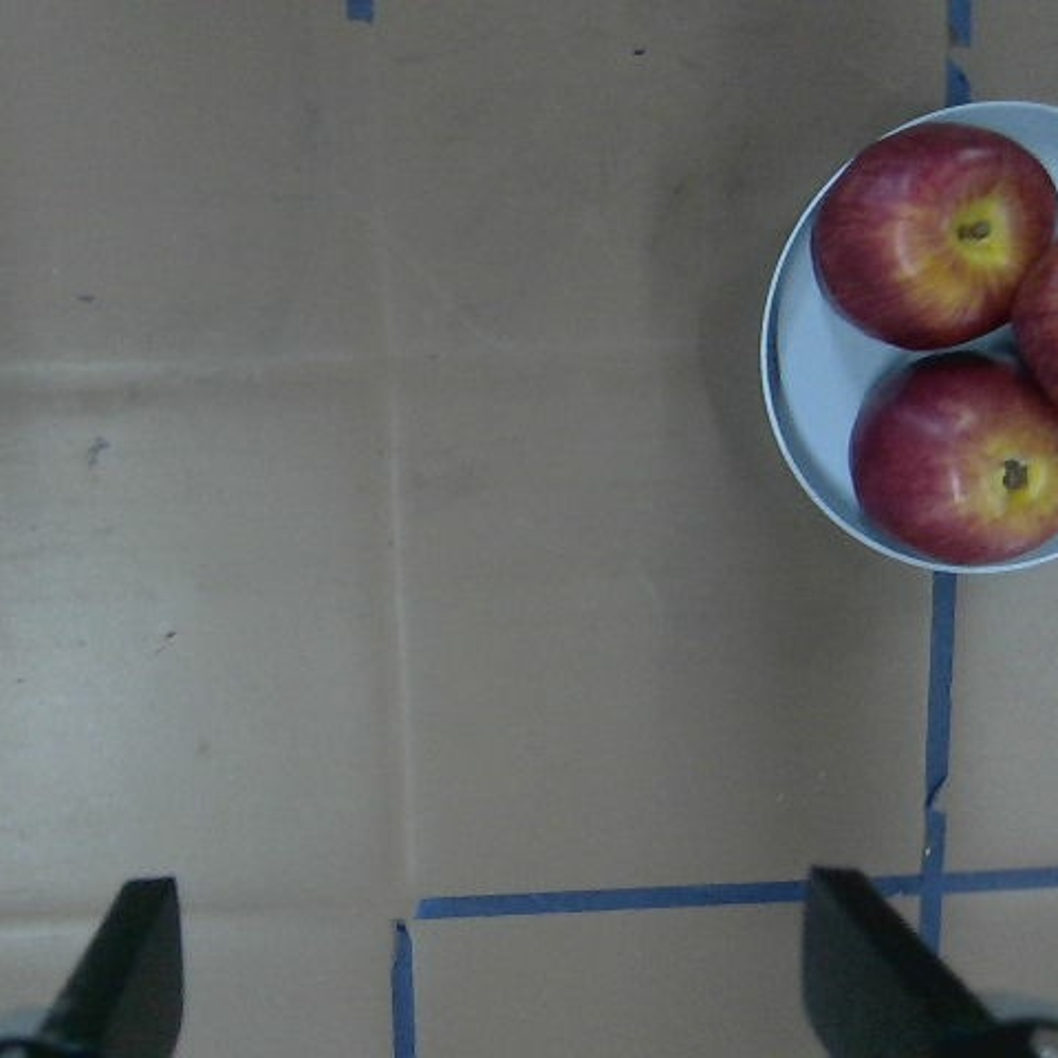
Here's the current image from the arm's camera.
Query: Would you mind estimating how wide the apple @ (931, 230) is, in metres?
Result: I'd say 0.070 m.
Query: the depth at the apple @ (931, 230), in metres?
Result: I'd say 0.343 m.
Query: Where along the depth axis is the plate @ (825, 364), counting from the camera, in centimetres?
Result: 41.1 cm, roughly.
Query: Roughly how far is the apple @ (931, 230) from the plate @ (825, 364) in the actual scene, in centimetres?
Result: ~7.7 cm
